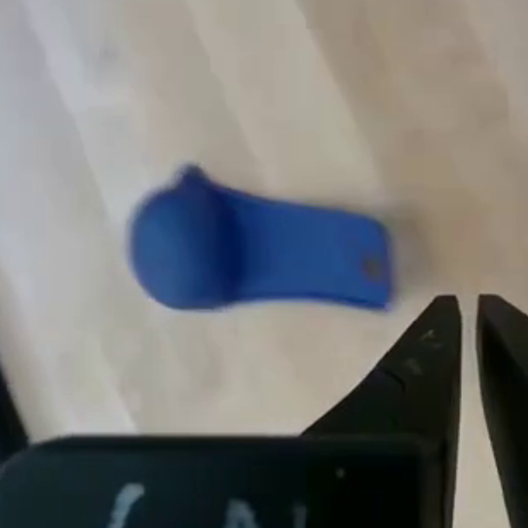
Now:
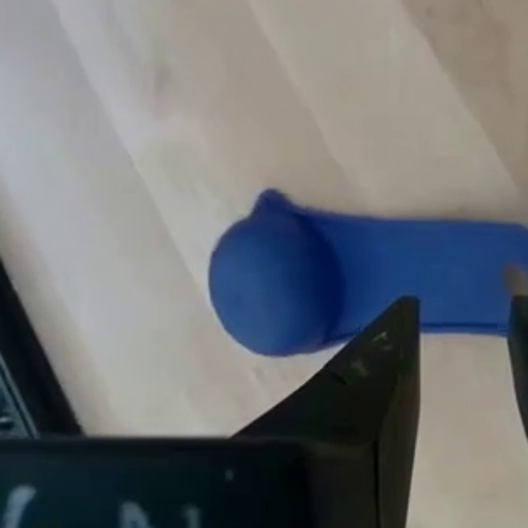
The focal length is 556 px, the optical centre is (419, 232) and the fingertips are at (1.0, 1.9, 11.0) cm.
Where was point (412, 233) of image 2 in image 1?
[297, 216]
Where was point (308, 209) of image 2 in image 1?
[220, 186]
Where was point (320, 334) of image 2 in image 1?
[219, 294]
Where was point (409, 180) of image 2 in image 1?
[300, 171]
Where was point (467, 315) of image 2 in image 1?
[340, 289]
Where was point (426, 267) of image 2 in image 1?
[311, 246]
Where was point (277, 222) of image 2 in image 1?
[196, 196]
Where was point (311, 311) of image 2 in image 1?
[216, 276]
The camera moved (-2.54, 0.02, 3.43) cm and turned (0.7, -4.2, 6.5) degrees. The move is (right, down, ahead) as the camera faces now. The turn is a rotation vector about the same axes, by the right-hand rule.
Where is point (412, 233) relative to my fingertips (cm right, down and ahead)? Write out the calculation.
Match in image 1: (297, 216)
Lens distortion: small
Corrected for the turn = (297, 216) rotated by (-0.7, 4.2, -6.5) degrees = (338, 234)
Parallax in x = 338 − 412 = -74 px
Pixels from centre = 338 − 419 = -81 px
Depth = (focal length × move right − pixels from centre × move ahead) ÷ parallax = (556 × (-2.54) − (-81) × 3.43) ÷ (-74) = (-1412.24 − (-277.83)) ÷ (-74) = -1134.41 ÷ (-74) = 15.3 cm
Right of the camera = (x − centre x) × depth ÷ focal length = (412 − 419) × 15.3 ÷ 556 = -0.2 cm
Down from the camera = (y − centre y) × depth ÷ focal length = (233 − 232) × 15.3 ÷ 556 = 0.0 cm
From the fingertips = (right, down, depth) − fingertips = (-0.2, 0.0, 15.3) − (1.0, 1.9, 11.0) = (-1.2, -1.9, 4.3) cm
Would closing now pinch that exact spot? no
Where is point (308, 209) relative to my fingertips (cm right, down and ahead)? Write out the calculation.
Match in image 1: (220, 186)
Lens distortion: small
Corrected for the turn = (220, 186) rotated by (-0.7, 4.2, -6.5) degrees = (262, 214)
Parallax in x = 262 − 308 = -46 px
Pixels from centre = 262 − 419 = -157 px
Depth = (focal length × move right − pixels from centre × move ahead) ÷ parallax = (556 × (-2.54) − (-157) × 3.43) ÷ (-46) = (-1412.24 − (-538.51)) ÷ (-46) = -873.73 ÷ (-46) = 19.0 cm
Right of the camera = (x − centre x) × depth ÷ focal length = (308 − 419) × 19.0 ÷ 556 = -3.8 cm
Down from the camera = (y − centre y) × depth ÷ focal length = (209 − 232) × 19.0 ÷ 556 = -0.8 cm
From the fingertips = (right, down, depth) − fingertips = (-3.8, -0.8, 19.0) − (1.0, 1.9, 11.0) = (-4.8, -2.7, 8.0) cm
Would closing now pinch that exact spot? no
